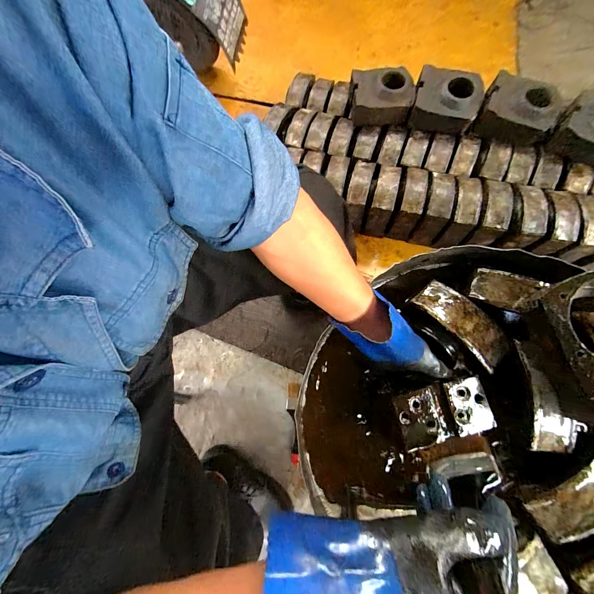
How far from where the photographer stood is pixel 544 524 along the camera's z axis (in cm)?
36.1

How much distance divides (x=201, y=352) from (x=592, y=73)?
6.196 feet

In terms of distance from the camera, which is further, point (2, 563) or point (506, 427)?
point (506, 427)

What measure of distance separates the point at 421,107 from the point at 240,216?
2.826 ft

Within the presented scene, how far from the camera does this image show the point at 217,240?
28.6 cm

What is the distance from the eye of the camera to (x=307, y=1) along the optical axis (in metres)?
1.393

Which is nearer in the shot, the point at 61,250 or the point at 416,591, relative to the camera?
the point at 61,250

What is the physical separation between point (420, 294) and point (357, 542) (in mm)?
354

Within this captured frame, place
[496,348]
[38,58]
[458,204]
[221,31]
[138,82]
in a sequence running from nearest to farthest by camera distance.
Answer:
1. [38,58]
2. [138,82]
3. [496,348]
4. [458,204]
5. [221,31]

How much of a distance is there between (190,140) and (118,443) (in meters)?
0.372

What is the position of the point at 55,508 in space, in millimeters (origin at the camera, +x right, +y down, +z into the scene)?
(-210, 184, 231)

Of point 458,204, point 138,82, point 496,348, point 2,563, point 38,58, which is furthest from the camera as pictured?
point 458,204

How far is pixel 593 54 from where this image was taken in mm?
1117

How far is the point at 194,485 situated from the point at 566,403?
54.6cm

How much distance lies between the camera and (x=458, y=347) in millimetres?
435

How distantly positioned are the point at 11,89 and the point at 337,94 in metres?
1.049

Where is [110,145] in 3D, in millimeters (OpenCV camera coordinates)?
(-115, -93, 163)

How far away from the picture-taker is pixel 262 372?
80.5 cm

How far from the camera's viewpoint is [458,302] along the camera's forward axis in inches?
17.06

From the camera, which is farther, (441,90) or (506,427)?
(441,90)

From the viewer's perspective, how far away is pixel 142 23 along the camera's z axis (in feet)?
0.502

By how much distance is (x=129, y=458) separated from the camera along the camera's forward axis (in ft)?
1.110

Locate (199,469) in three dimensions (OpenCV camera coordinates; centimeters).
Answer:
(-15.3, 27.1, 41.7)
